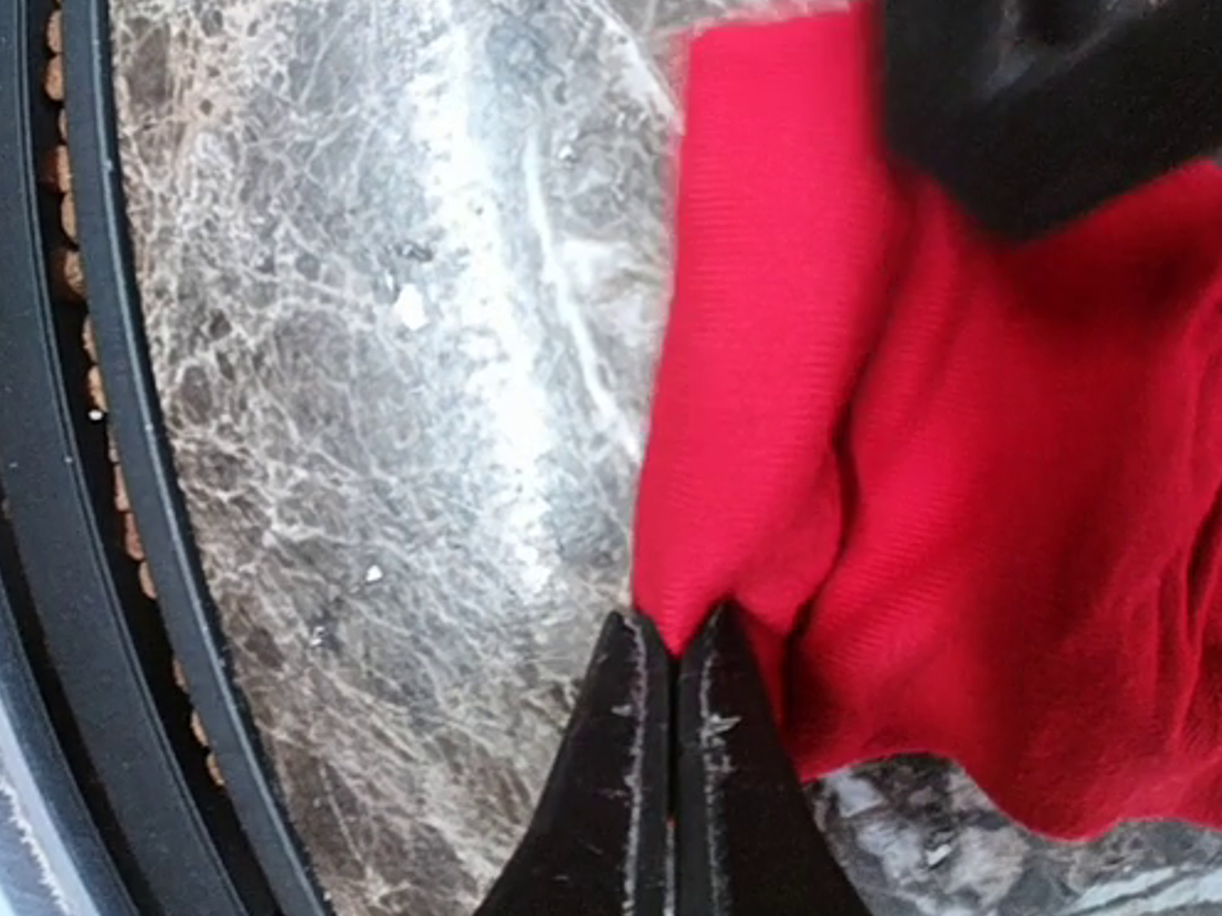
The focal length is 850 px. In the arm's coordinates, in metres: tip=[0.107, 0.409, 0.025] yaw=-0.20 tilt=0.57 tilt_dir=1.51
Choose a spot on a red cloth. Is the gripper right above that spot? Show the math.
Red cloth: at (1092, 514)
Going straight down, the gripper lands at: (688, 605)
Error right in the image ≈ 0.043 m
Error up in the image ≈ 0.013 m
Image right, in the arm's axes = (cos(yaw), sin(yaw)) = (cos(-0.20), sin(-0.20)) = (0.980, -0.199)
Image up, in the arm's axes = (-sin(yaw), cos(yaw)) = (0.199, 0.980)
Move = error right × image right + error up × image up = 0.043 × (0.980, -0.199) + 0.013 × (0.199, 0.980) = (0.045, 0.004) m
Goal = tip + move = (0.107, 0.409) + (0.045, 0.004) = (0.152, 0.413) m
Length of the move = √(0.045² + 0.004²) = 0.045 m
Lined up (within 0.02 m)? 0.045 ≥ 0.02, so no
